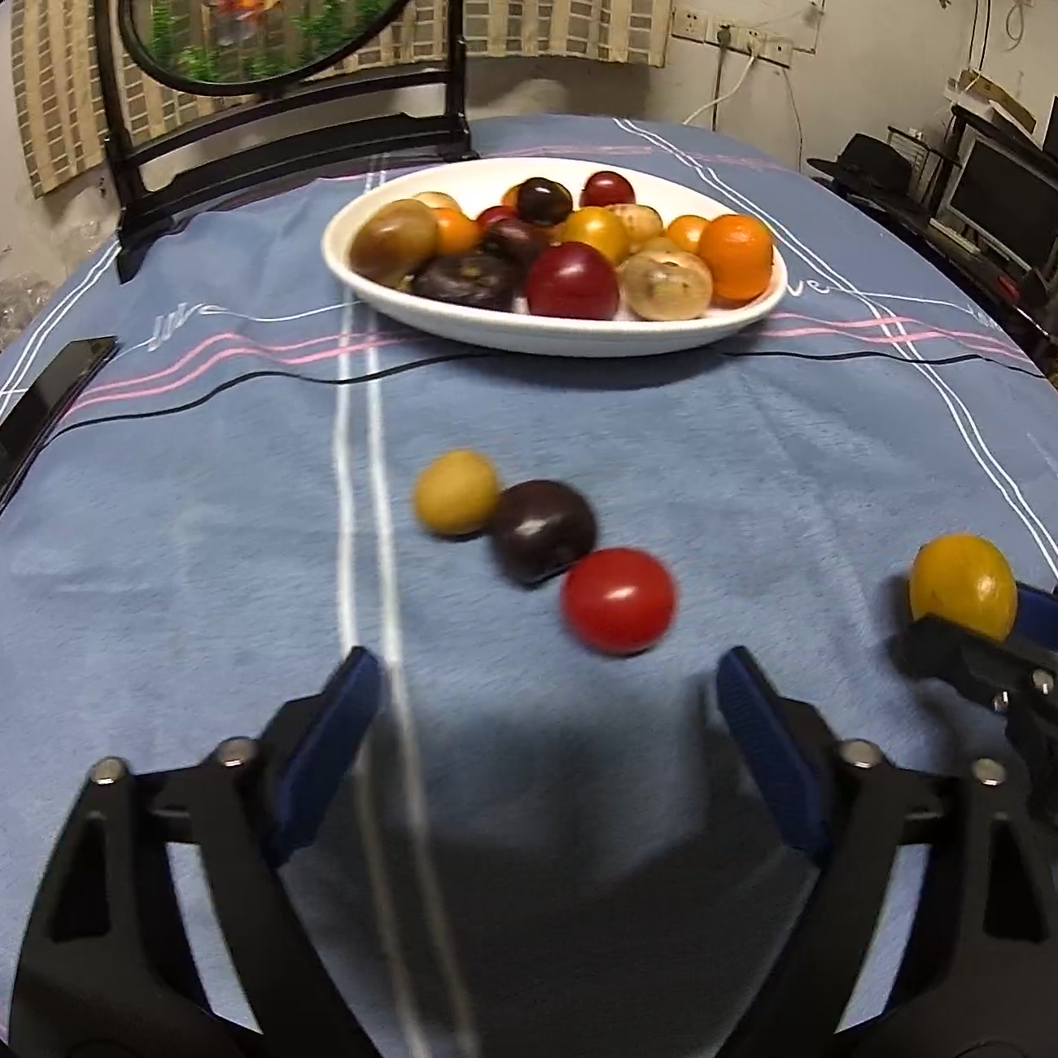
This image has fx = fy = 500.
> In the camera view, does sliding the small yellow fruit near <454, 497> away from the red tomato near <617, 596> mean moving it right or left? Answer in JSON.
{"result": "left"}
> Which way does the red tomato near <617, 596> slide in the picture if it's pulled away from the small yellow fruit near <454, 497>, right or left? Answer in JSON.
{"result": "right"}
